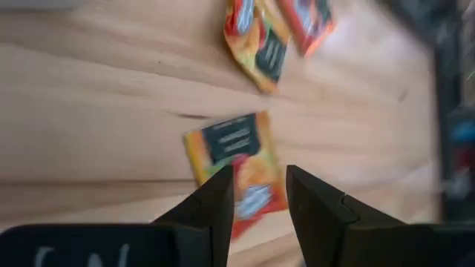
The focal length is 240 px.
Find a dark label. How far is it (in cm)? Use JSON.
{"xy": [231, 138], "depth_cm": 16.1}
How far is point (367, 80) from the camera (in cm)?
32.2
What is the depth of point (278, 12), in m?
0.205
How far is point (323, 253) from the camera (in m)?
0.070
